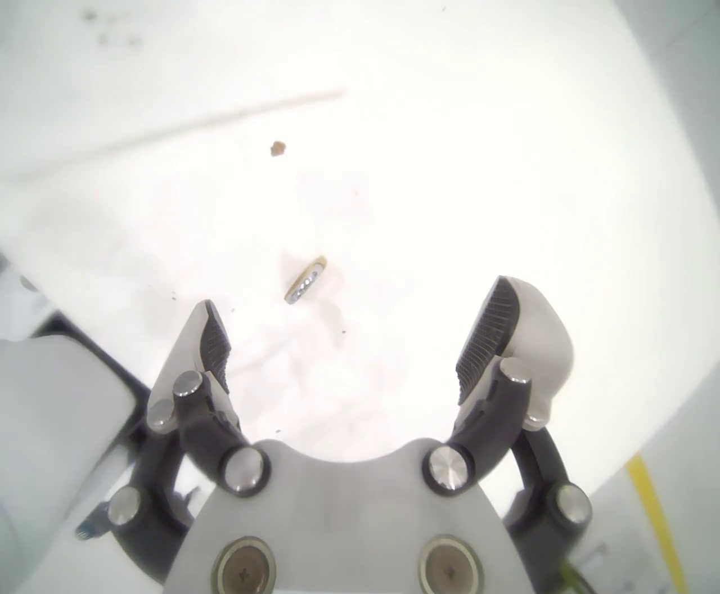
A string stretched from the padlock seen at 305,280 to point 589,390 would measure 0.352 meters.
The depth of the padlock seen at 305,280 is 0.244 meters.
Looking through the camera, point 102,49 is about 0.194 meters away.
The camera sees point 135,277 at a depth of 0.232 meters.
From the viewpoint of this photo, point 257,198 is 0.231 meters away.
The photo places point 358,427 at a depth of 0.282 meters.
